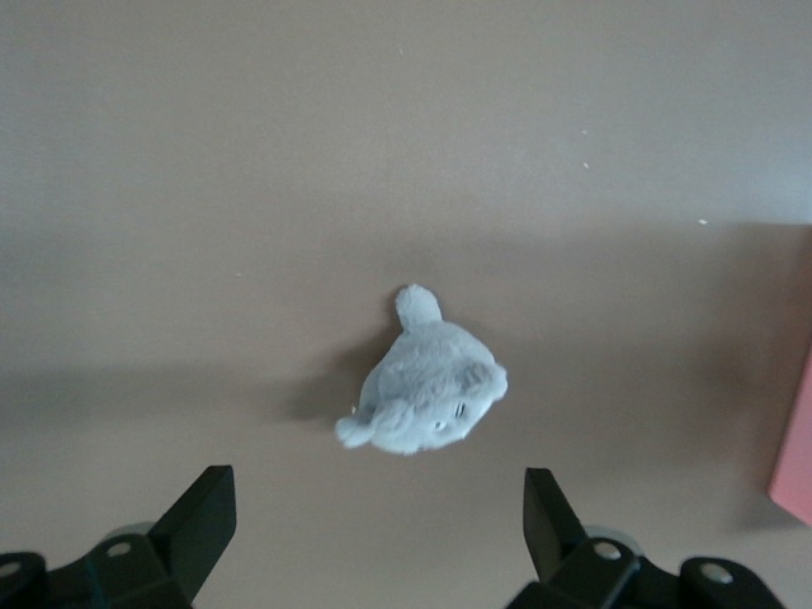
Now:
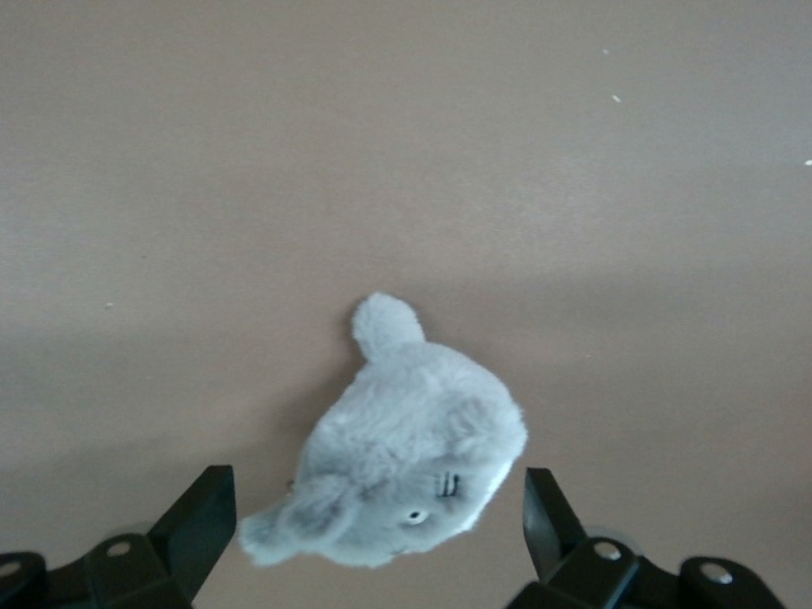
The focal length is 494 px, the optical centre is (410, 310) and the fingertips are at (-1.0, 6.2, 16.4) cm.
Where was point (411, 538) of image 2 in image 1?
[433, 438]
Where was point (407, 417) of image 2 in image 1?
[441, 369]
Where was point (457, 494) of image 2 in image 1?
[463, 415]
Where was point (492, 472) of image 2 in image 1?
[484, 404]
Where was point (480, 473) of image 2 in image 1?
[477, 405]
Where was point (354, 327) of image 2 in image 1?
[398, 306]
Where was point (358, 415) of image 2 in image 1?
[411, 365]
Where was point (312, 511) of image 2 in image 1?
[391, 418]
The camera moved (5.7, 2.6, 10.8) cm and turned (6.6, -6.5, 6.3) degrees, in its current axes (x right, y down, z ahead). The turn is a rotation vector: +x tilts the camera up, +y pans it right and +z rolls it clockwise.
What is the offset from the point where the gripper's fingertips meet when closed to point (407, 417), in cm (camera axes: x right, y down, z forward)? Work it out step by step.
In image 1: (441, 369)
Lens distortion: small
Corrected for the turn = (441, 369) rotated by (-6.6, 6.5, -6.3) degrees = (509, 422)
Disparity in x = 509 - 407 = 102 px
Pixels from centre = 509 - 410 = 99 px
Depth = (focal length × move right - pixels from centre × move ahead) / disparity = (494 × 5.7 - 99 × 10.8) / 102 = (2815.8 - 1069.2) / 102 = 1746.6 / 102 = 17.1 cm
Right of the camera = (x - centre x) × depth / focal length = (407 - 410) × 17.1 / 494 = -0.1 cm
Down from the camera = (y - centre y) × depth / focal length = (417 - 310) × 17.1 / 494 = 3.7 cm
From the fingertips = (right, down, depth) - fingertips = (-0.1, 3.7, 17.1) - (-1.0, 6.2, 16.4) = (0.9, -2.5, 0.7) cm
Between the fingers? no
